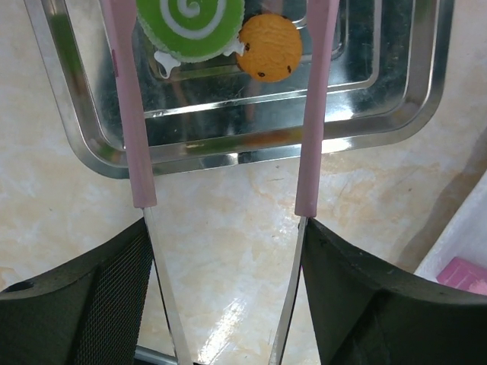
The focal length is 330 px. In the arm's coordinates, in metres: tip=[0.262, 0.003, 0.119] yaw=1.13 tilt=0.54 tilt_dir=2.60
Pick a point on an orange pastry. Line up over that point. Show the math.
Orange pastry: pixel (269, 34)
Going straight down, the gripper lands at: (218, 165)
Offset right in the image ≈ 0.032 m
Offset up in the image ≈ 0.088 m
Image right, in the arm's axes = (cos(yaw), sin(yaw)) = (cos(1.13), sin(1.13)) = (0.427, 0.904)
Image up, in the arm's axes = (-sin(yaw), cos(yaw)) = (-0.904, 0.427)
Move = offset right · image right + offset up · image up = 0.032 · (0.427, 0.904) + 0.088 · (-0.904, 0.427) = (-0.066, 0.067) m
Target = tip + move = (0.262, 0.003) + (-0.066, 0.067) = (0.196, 0.070) m
Distance to move = √((-0.066)² + 0.067²) = 0.094 m
Already lined up (within 0.02 m)? 0.094 ≥ 0.02, so no
